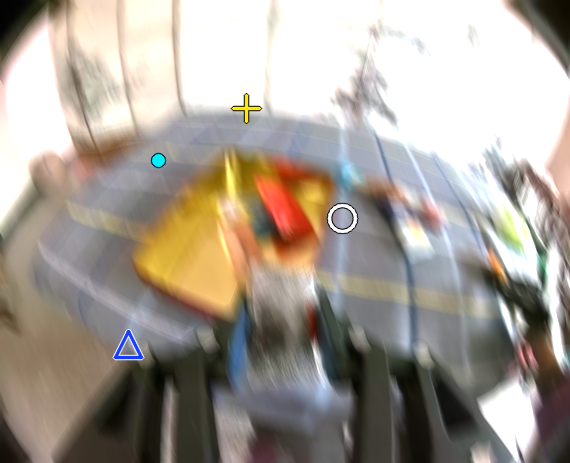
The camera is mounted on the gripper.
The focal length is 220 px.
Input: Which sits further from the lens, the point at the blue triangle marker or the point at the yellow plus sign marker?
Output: point at the yellow plus sign marker
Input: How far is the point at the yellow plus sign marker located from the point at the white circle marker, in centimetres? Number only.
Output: 54.3
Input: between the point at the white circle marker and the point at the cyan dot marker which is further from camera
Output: point at the cyan dot marker
